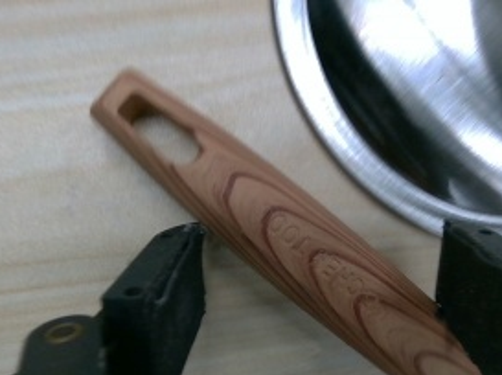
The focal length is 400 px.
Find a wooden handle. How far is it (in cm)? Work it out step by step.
Pixel: (289, 238)
Opposite edges: (266, 276), (323, 208)
Apparent span = √((323 − 266)² + (276 − 208)²) = 89 px
True span ≈ 2.2 cm
Depth = focal length × true span / apparent span = 400 × 2.2 / 89 = 9.9 cm
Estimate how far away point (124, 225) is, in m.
0.11
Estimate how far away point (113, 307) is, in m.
0.06
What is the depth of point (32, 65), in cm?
10.6
